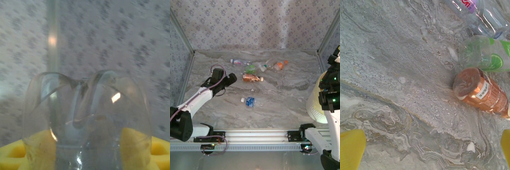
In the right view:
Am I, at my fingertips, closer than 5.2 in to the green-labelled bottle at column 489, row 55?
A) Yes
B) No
B)
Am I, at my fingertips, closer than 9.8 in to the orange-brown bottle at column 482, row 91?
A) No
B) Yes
B)
